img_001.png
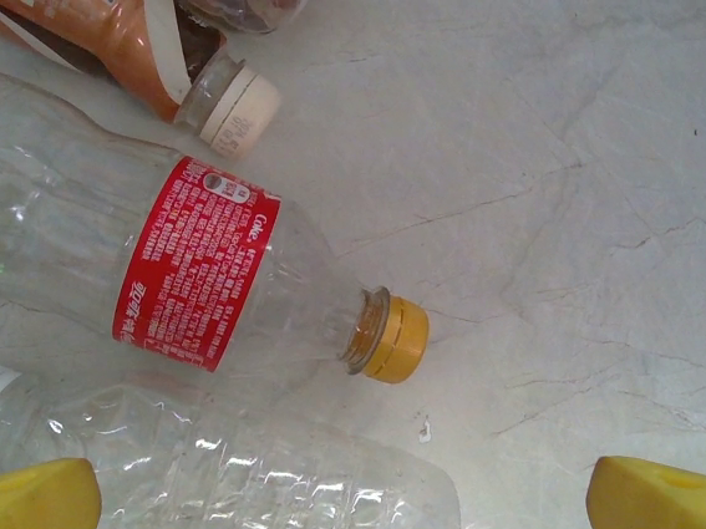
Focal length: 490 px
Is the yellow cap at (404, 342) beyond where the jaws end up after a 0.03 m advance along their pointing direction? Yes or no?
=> Yes.
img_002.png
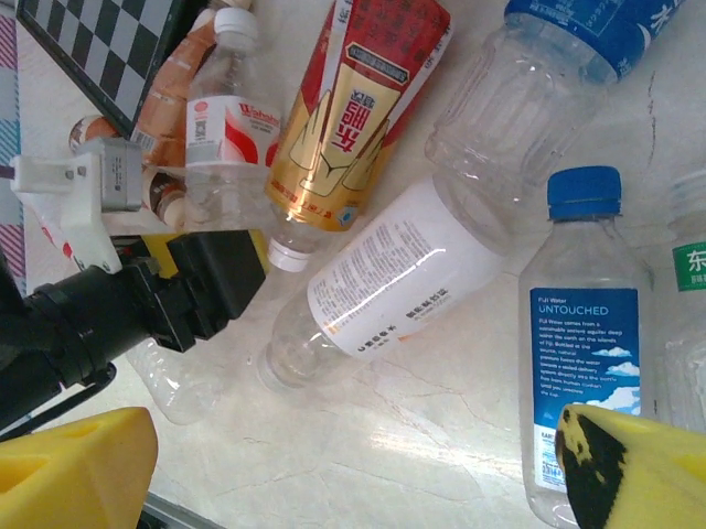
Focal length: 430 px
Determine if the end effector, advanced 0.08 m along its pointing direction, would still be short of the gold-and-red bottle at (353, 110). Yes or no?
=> Yes.
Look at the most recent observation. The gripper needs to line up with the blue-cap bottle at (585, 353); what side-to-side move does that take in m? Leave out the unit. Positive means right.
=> 0.096
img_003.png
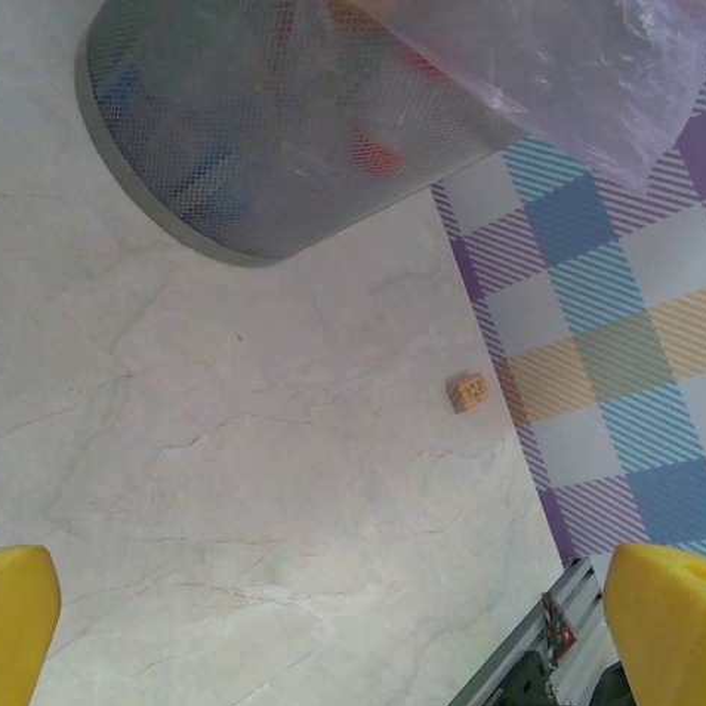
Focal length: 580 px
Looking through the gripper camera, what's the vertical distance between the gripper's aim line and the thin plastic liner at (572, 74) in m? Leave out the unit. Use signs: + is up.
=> 0.073
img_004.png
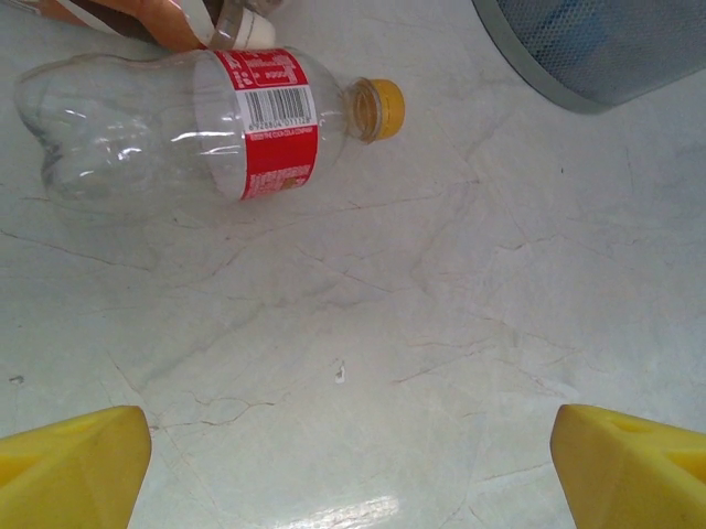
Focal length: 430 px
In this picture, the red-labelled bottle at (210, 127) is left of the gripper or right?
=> left
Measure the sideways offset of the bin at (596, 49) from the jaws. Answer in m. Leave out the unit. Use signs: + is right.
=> 0.170
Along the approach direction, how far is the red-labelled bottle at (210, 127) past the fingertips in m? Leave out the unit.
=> 0.093
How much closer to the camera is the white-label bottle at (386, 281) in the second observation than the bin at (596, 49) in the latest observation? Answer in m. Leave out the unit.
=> 0.073
